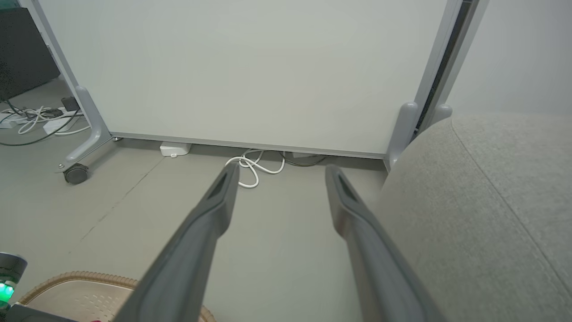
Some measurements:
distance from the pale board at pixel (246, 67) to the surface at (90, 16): 41.6 cm
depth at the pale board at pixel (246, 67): 54.2 cm
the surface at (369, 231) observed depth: 7.0 cm
